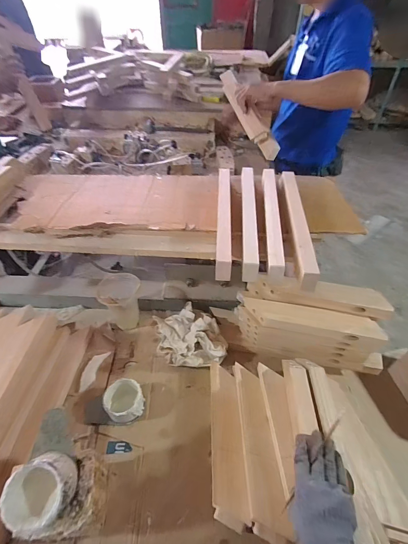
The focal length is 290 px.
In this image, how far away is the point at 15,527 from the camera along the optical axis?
0.400 m

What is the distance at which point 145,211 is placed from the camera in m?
0.774

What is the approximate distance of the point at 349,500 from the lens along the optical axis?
0.391m

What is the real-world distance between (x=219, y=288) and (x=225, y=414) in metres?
0.362

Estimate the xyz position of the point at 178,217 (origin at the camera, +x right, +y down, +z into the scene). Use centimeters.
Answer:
(-6.8, -14.3, 76.4)

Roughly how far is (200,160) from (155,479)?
1132mm

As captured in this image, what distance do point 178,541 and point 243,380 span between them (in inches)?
11.77

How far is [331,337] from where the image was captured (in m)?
0.663

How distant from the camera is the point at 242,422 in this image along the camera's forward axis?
0.583 meters

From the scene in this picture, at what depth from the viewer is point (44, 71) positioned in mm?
2139

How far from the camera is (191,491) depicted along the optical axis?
566mm

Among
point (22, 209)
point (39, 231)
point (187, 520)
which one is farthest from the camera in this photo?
point (22, 209)

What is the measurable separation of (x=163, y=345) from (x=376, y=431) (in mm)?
1089

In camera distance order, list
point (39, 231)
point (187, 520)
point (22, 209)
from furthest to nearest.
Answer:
point (22, 209), point (39, 231), point (187, 520)

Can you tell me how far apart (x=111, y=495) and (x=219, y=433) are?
236mm

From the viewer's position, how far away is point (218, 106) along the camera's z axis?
62.23 inches

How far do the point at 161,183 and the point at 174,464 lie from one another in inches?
28.58

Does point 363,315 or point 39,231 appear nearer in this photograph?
point 363,315

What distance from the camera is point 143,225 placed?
2.374 feet

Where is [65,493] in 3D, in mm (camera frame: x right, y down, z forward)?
(-202, 323, 424)

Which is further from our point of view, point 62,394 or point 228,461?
point 62,394

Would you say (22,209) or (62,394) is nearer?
(62,394)

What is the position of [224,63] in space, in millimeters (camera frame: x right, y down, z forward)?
(146, -1486, 2069)
